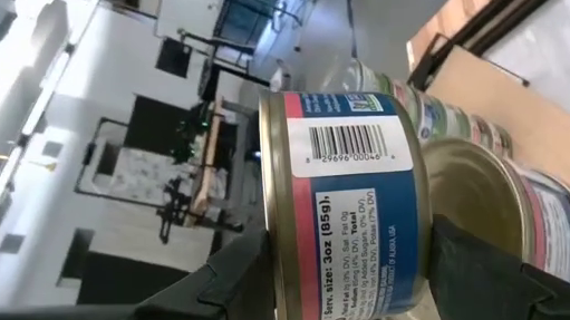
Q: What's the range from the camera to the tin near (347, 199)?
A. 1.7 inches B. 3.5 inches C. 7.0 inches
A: B
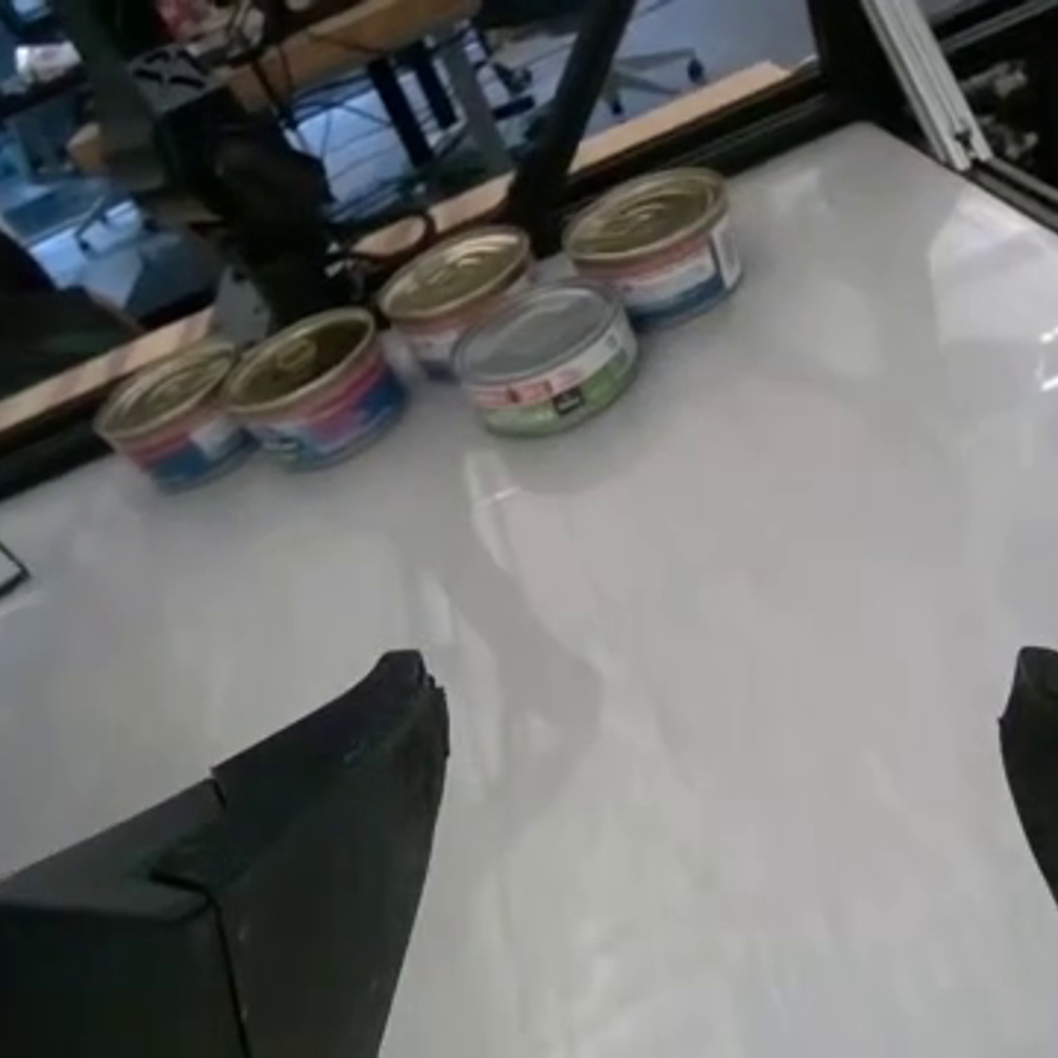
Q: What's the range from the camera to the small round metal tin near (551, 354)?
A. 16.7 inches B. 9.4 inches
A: A
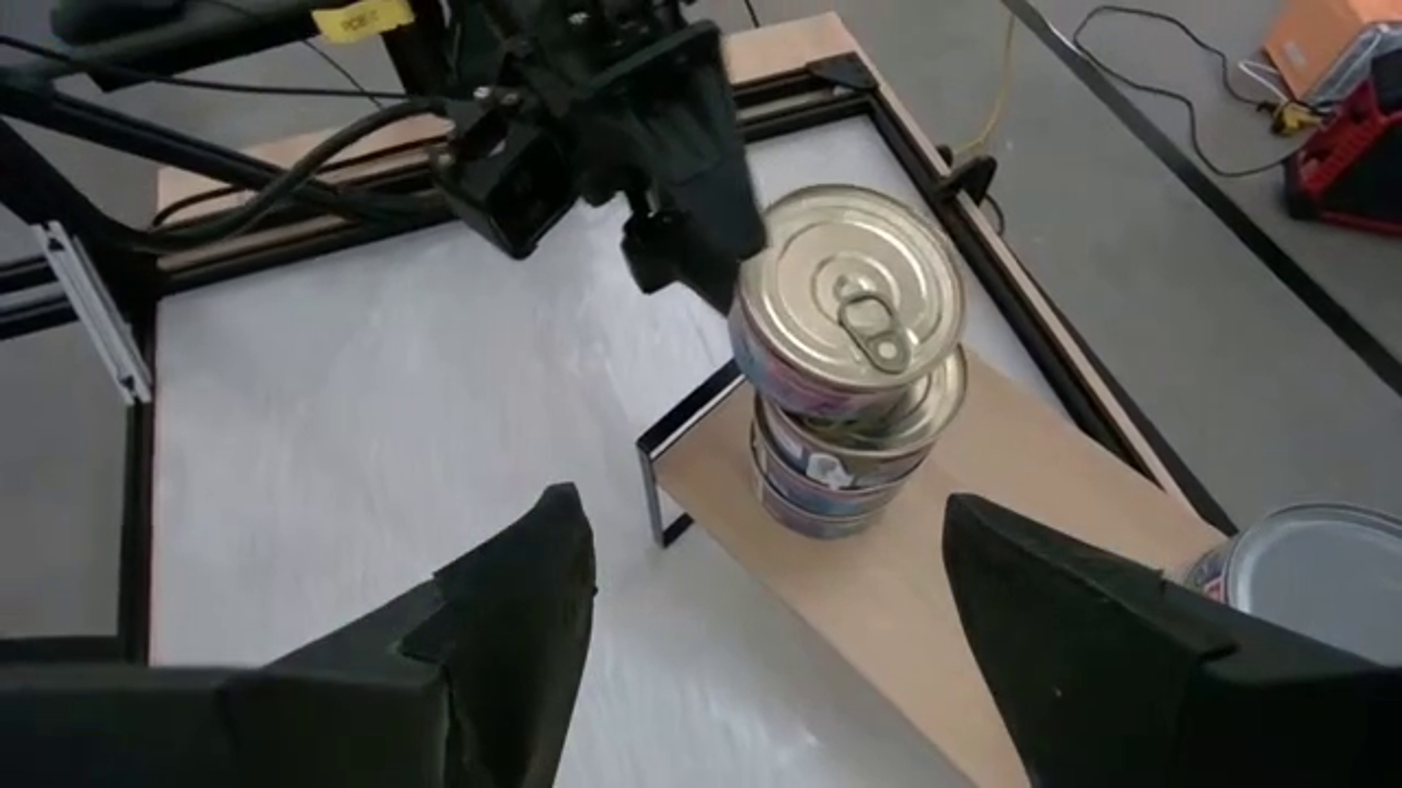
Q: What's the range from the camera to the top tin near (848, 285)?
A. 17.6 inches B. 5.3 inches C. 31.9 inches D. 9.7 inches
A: D
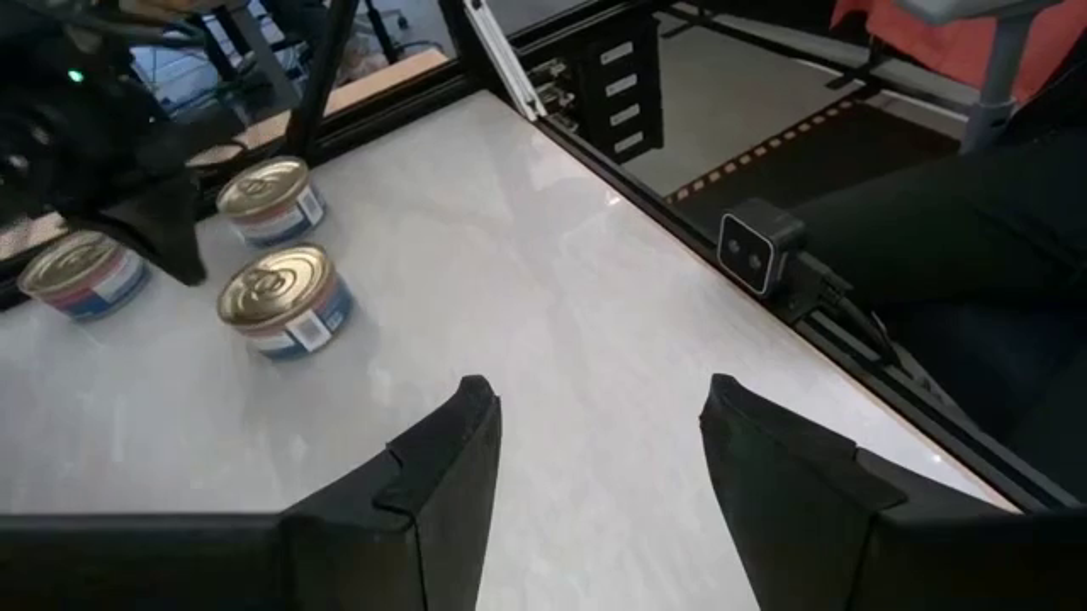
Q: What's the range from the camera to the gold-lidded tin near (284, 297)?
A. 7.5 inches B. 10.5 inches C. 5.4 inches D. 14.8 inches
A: D
